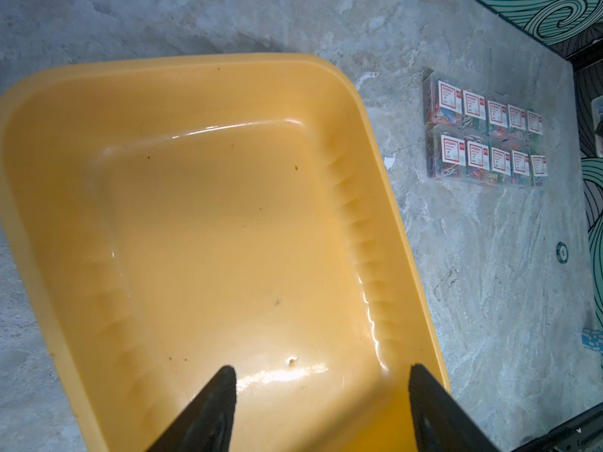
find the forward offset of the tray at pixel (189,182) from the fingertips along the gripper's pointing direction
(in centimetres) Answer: Roughly 16.1 centimetres
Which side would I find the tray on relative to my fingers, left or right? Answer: Left
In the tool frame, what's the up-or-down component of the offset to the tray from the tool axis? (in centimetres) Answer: Up by 2.1 centimetres
